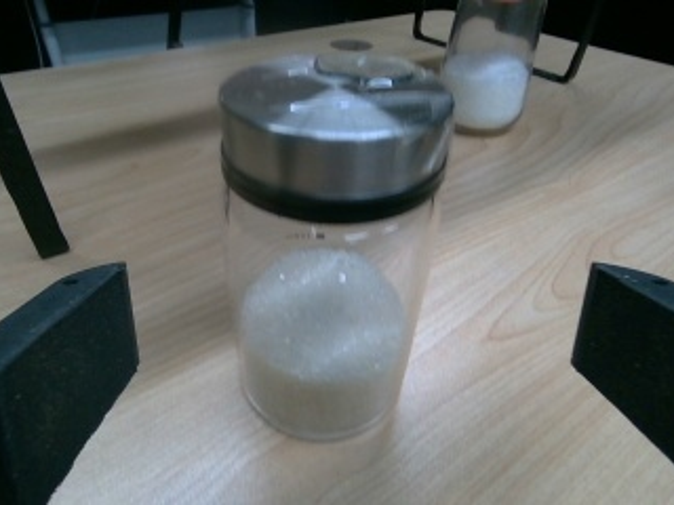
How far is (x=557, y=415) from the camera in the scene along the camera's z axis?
4.64 inches

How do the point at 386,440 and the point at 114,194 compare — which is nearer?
the point at 386,440

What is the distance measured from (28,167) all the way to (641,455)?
0.179 m

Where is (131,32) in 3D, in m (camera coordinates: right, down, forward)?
(-0.682, -0.732, 1.472)

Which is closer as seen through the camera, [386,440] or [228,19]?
[386,440]

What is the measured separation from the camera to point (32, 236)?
14.2 cm

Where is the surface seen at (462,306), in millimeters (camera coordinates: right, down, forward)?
(39, 17, 147)

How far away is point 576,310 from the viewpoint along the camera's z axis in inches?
5.90

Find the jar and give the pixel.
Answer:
[331,253]

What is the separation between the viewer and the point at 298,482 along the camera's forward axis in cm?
9.8

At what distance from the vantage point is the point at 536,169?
22.9 cm

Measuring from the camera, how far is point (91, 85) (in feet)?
0.933

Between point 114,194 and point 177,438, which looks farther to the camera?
point 114,194

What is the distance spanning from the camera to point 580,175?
22.6 cm

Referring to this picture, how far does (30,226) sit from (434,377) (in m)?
0.132

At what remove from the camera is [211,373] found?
11.8 centimetres

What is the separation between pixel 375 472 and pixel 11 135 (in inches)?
5.15

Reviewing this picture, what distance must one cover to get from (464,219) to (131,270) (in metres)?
0.127
